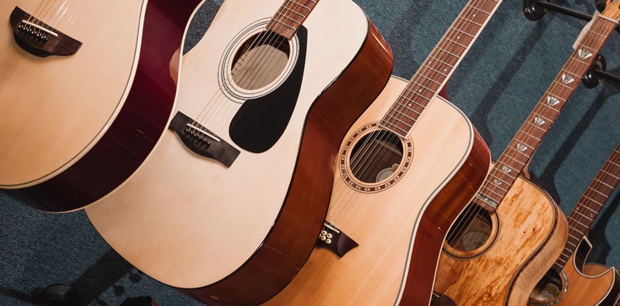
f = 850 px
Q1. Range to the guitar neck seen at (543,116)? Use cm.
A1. 192.3 cm

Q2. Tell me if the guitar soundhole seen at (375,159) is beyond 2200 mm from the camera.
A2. no

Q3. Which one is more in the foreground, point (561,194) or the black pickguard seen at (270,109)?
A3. the black pickguard seen at (270,109)

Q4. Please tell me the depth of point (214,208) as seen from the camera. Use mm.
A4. 1477 mm

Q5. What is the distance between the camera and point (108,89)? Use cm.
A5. 138.4 cm

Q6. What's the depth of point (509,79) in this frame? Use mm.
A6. 2312 mm

